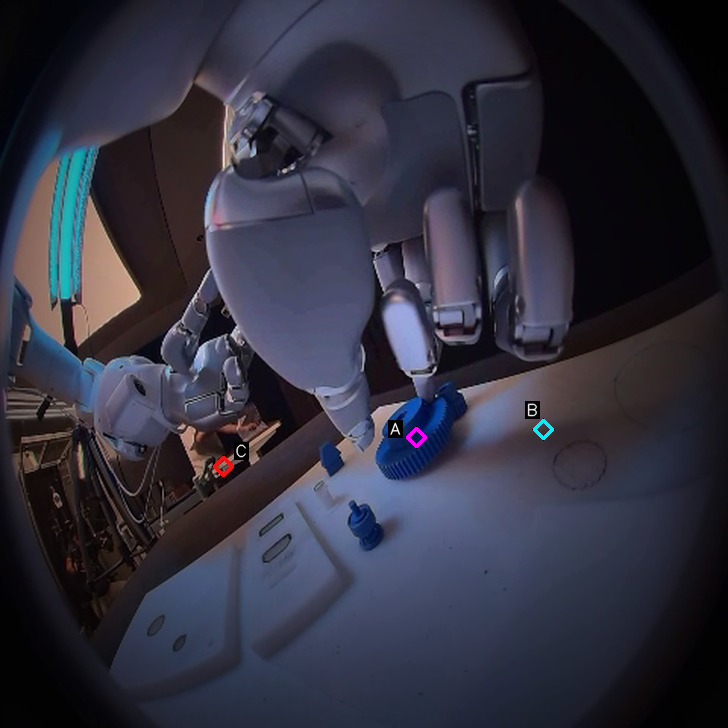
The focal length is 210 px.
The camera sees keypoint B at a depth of 80 millimeters.
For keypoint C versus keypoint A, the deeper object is keypoint C.
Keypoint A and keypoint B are 76 millimeters apart.
